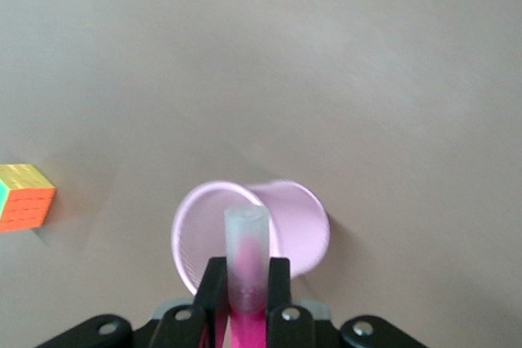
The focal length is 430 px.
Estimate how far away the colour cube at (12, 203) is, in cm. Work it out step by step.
Actual span ≈ 8.1 cm
Endpoints: (11, 165), (13, 231)
Span in the image = √((13 - 11)² + (231 - 165)²) = 66 px
Depth = focal length · actual span / span in the image = 430 · 8.1 / 66 = 52.8 cm
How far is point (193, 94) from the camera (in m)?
0.436
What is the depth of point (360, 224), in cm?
34.9
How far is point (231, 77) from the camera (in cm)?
41.5
